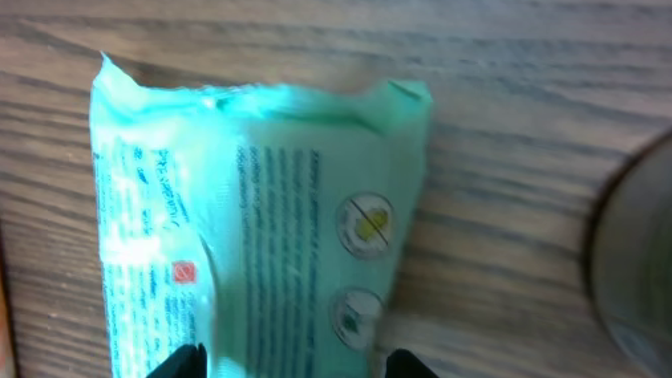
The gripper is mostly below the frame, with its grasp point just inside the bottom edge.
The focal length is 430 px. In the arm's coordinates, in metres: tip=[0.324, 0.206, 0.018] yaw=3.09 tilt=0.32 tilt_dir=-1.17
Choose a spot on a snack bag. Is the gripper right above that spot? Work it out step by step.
Snack bag: pixel (259, 175)
Where the gripper would land: (302, 357)
Error right in the picture ≈ -0.009 m
Error up in the picture ≈ 0.043 m
Picture right, in the arm's axes = (cos(yaw), sin(yaw)) = (cos(3.09), sin(3.09)) = (-0.999, 0.052)
Picture up, in the arm's axes = (-sin(yaw), cos(yaw)) = (-0.052, -0.999)
Move = error right * picture right + error up * picture up = -0.009 * (-0.999, 0.052) + 0.043 * (-0.052, -0.999) = (0.007, -0.043) m
Target = tip + move = (0.324, 0.206) + (0.007, -0.043) = (0.331, 0.163) m
Distance to move = sqrt(0.007^2 + (-0.043)^2) = 0.044 m
Lined up (within 0.02 m)? 0.044 >= 0.02, so no
